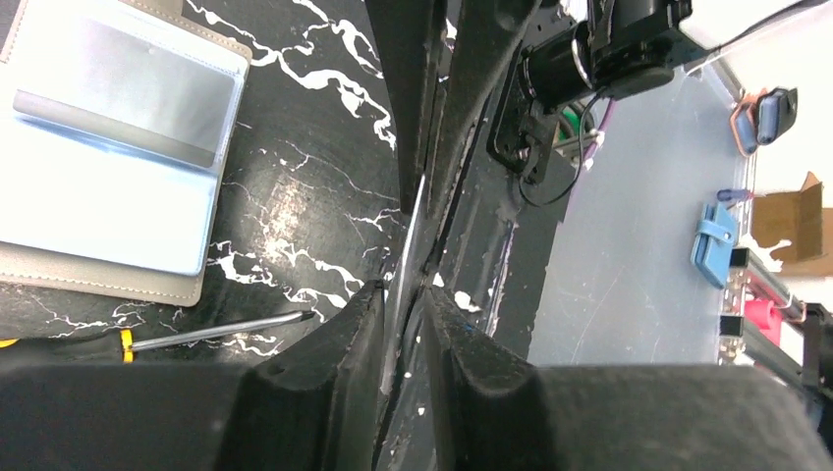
**Question:** How far from the tips of my gripper is the taupe folding card holder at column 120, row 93? No need to be exact.
**Answer:** 7 inches

